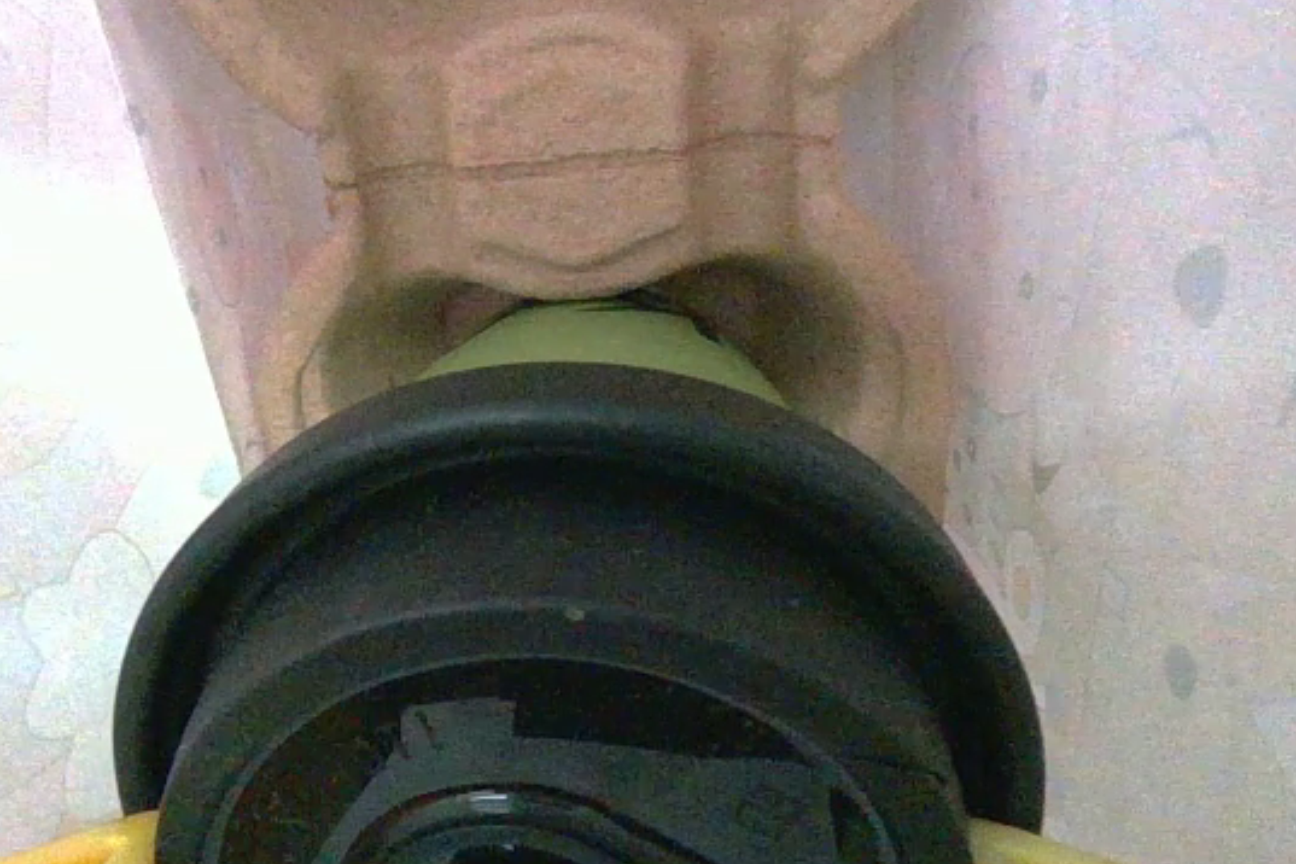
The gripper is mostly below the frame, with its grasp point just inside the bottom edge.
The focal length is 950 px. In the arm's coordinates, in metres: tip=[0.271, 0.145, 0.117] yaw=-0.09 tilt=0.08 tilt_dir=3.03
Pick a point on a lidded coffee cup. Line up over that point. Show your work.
Lidded coffee cup: pixel (578, 742)
Where the gripper would land: (561, 862)
Gap right in the picture ≈ 0.002 m
Gap up in the picture ≈ 0.026 m
Picture right, in the arm's axes = (cos(yaw), sin(yaw)) = (cos(-0.09), sin(-0.09)) = (0.996, -0.090)
Picture up, in the arm's axes = (-sin(yaw), cos(yaw)) = (0.090, 0.996)
Move = gap right × picture right + gap up × picture up = 0.002 × (0.996, -0.090) + 0.026 × (0.090, 0.996) = (0.004, 0.026) m
New position = tip + move = (0.271, 0.145) + (0.004, 0.026) = (0.275, 0.171) m
Length of the move = √(0.004² + 0.026²) = 0.026 m
Lined up already (within 0.02 m)? 0.026 ≥ 0.02, so no
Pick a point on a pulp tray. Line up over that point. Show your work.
Pulp tray: pixel (578, 114)
Where the gripper would land: (561, 862)
Gap right in the picture ≈ -0.004 m
Gap up in the picture ≈ 0.065 m
Picture right, in the arm's axes = (cos(yaw), sin(yaw)) = (cos(-0.09), sin(-0.09)) = (0.996, -0.090)
Picture up, in the arm's axes = (-sin(yaw), cos(yaw)) = (0.090, 0.996)
Move = gap right × picture right + gap up × picture up = -0.004 × (0.996, -0.090) + 0.065 × (0.090, 0.996) = (0.002, 0.065) m
New position = tip + move = (0.271, 0.145) + (0.002, 0.065) = (0.273, 0.210) m
Length of the move = √(0.002² + 0.065²) = 0.065 m
Lined up already (within 0.02 m)? 0.065 ≥ 0.02, so no
